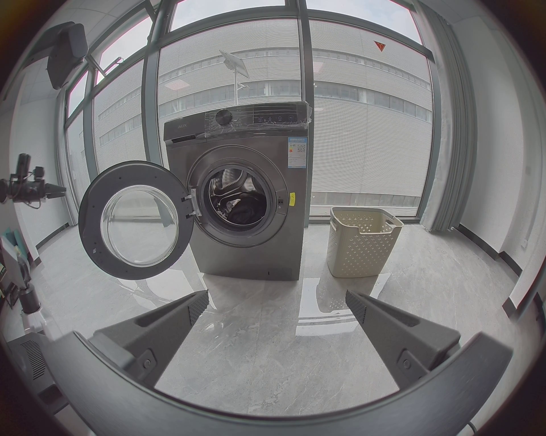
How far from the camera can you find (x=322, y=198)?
1.340 meters

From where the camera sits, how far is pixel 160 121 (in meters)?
1.081

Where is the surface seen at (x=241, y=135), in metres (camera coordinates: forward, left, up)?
(0.474, 0.116, 0.292)

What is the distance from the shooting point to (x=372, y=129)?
101.9 cm

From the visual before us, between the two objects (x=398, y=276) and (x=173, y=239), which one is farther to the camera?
(x=398, y=276)

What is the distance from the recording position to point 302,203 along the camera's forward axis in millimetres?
572

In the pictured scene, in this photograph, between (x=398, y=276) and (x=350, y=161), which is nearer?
(x=398, y=276)

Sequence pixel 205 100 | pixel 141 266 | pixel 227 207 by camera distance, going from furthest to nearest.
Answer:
1. pixel 205 100
2. pixel 227 207
3. pixel 141 266

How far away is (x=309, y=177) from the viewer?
114.0 cm

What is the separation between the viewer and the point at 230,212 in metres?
0.684

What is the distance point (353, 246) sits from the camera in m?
0.668

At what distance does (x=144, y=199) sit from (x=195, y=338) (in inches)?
23.39

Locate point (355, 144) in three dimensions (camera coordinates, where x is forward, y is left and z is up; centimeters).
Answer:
(109.5, -70.8, 63.9)

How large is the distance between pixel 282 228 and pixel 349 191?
1.006 metres

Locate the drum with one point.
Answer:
(238, 196)

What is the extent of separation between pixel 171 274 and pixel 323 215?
1370mm

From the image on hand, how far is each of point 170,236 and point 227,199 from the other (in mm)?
294

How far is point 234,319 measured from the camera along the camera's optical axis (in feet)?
1.886
